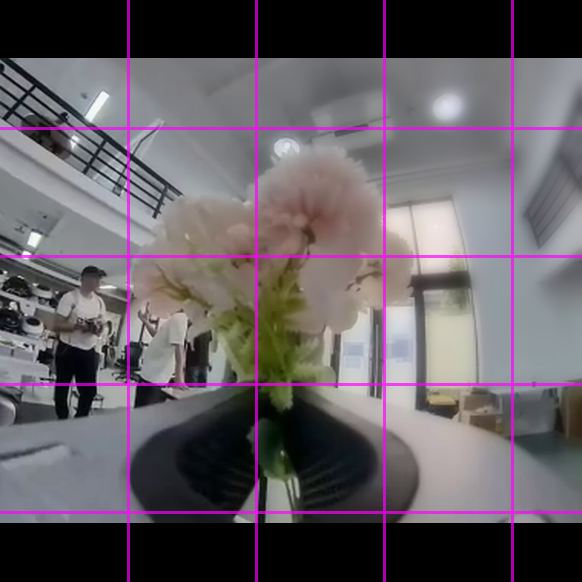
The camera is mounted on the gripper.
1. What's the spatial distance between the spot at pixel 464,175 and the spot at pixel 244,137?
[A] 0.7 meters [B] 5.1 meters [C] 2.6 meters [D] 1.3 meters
B
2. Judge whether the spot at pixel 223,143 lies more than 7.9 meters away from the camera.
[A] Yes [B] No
B
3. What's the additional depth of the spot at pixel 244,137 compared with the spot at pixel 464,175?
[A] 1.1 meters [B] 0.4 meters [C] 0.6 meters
A
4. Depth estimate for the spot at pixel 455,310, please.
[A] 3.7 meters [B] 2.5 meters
A
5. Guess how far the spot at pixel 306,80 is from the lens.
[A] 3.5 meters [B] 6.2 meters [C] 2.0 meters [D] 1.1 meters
A
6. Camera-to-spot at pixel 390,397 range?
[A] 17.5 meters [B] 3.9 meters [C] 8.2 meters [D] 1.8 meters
B
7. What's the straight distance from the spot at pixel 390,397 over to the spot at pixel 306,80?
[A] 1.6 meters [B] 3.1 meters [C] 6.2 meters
C
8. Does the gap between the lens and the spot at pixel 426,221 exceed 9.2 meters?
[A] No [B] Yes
A
